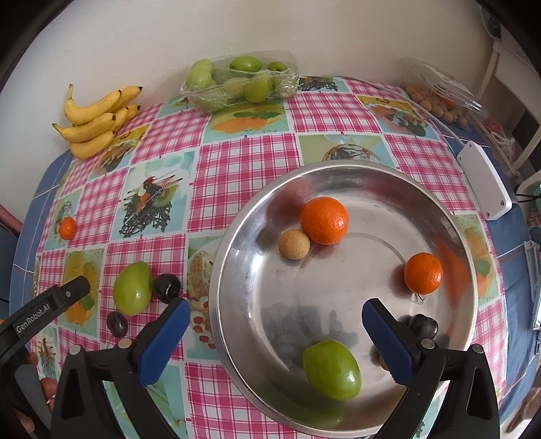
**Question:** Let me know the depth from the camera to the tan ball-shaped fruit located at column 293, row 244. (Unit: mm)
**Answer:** about 162 millimetres

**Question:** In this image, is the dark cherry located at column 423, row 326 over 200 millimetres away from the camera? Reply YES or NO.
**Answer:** NO

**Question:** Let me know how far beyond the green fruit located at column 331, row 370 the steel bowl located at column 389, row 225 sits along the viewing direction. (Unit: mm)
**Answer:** about 67 millimetres

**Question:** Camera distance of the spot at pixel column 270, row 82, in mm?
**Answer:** about 237 millimetres

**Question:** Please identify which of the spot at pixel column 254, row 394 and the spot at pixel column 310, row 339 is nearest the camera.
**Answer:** the spot at pixel column 254, row 394

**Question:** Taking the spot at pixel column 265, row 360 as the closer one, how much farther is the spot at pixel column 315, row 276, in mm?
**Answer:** about 30 millimetres

